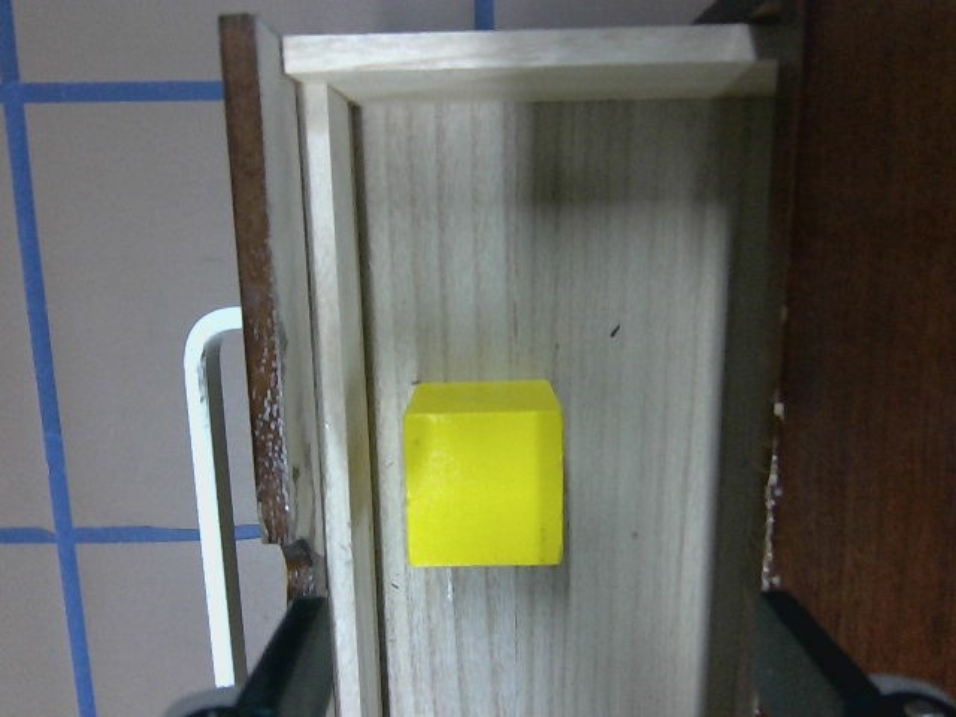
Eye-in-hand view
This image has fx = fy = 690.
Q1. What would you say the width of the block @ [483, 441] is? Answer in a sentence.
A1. I'd say 4.9 cm.

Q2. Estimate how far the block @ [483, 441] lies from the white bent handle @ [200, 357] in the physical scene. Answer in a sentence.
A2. It comes to 9.6 cm.

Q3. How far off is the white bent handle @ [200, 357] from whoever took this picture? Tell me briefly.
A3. Depth: 22.5 cm.

